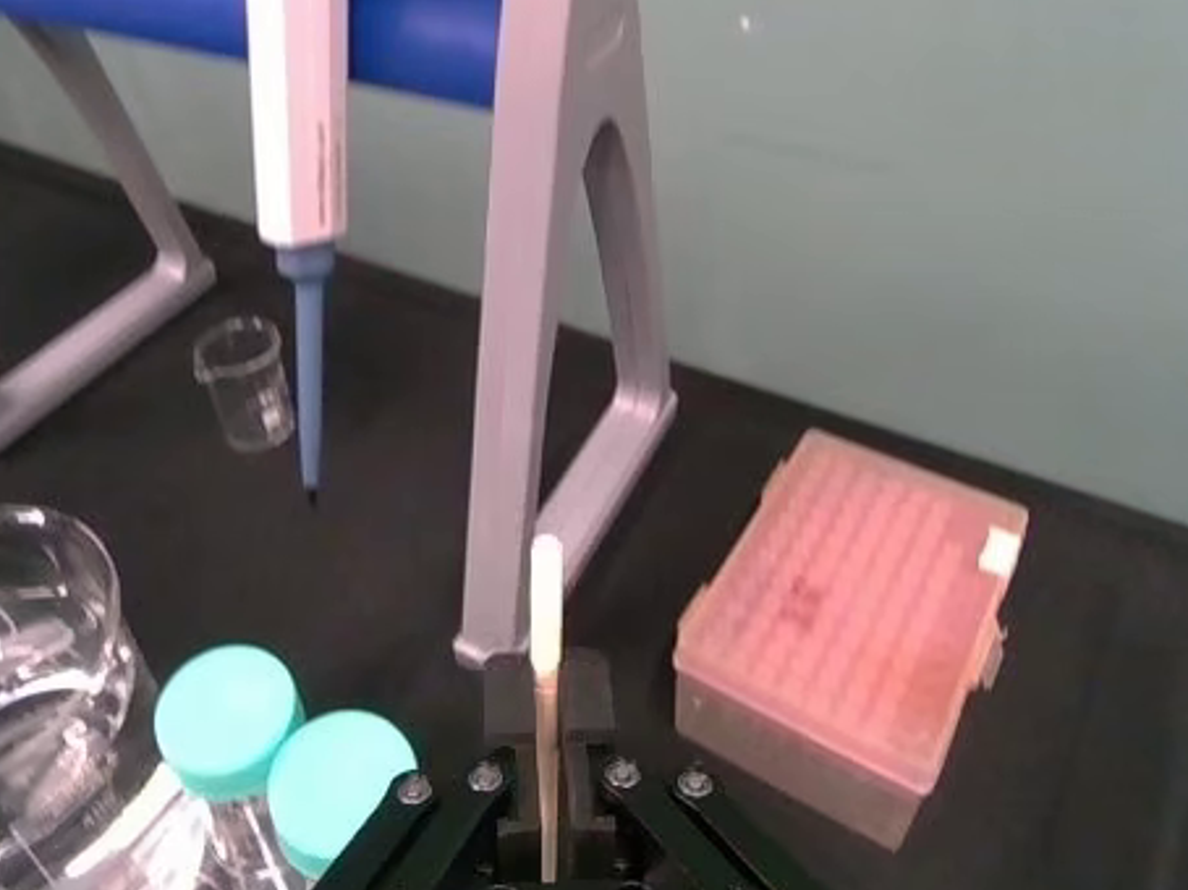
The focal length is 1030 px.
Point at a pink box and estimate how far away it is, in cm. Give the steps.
Position in the image: (854, 621)
Endpoints: (765, 780), (934, 473)
Size in the image = sqrt((934 - 765)**2 + (780 - 473)**2) = 350 px
True size ~ 12.6 cm
Depth = focal length * true size / size in the image = 1030 * 12.6 / 350 = 37.1 cm
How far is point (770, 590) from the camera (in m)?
0.35
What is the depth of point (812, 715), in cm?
31.4
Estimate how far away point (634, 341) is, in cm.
43.8
